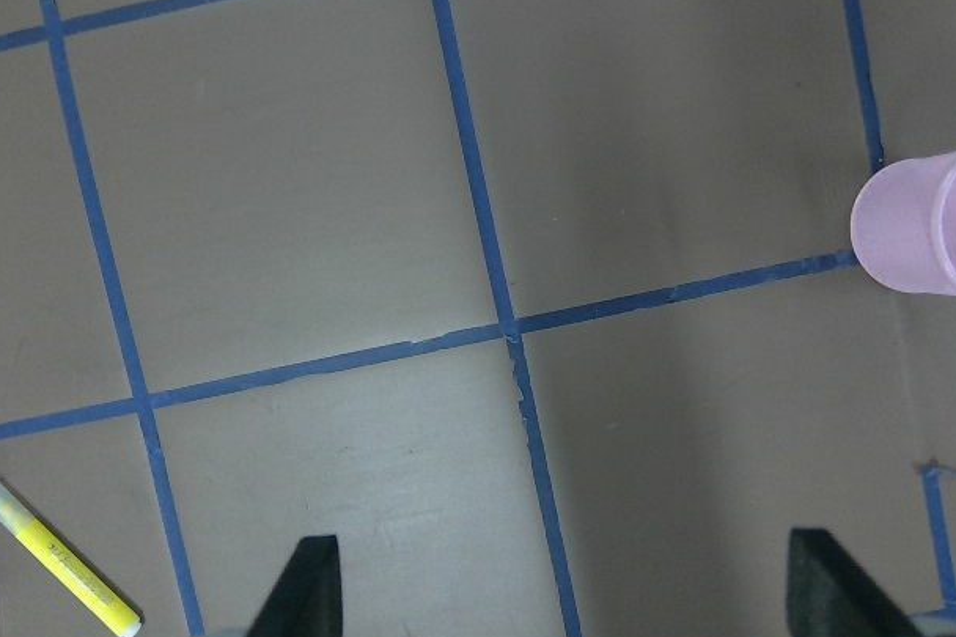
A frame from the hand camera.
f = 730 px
Please say distance from gripper finger tip until the cup at (941, 228). In centimeters, please.
29.1 centimeters
